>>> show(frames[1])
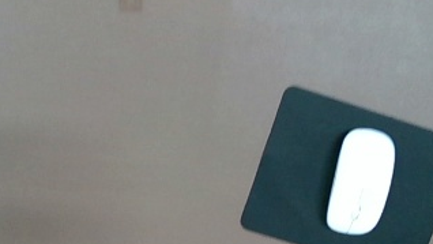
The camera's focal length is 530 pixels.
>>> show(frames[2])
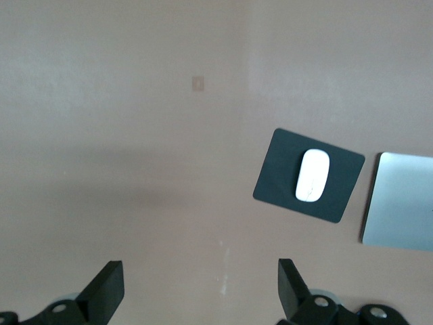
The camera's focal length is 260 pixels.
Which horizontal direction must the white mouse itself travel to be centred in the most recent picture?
Left

